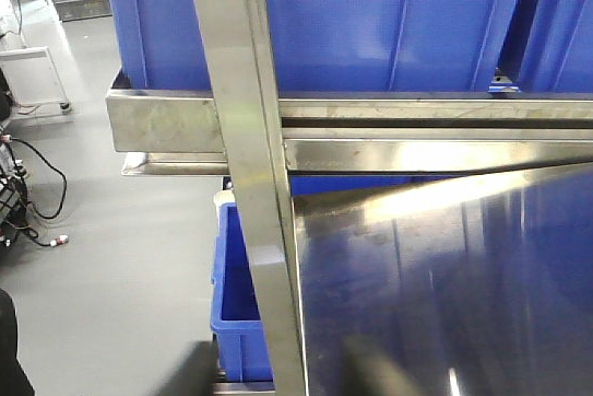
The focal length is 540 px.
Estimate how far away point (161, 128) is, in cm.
62.3
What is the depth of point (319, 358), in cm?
43.4
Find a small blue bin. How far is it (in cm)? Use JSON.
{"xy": [236, 325], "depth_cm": 88.9}
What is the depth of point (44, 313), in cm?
172.9
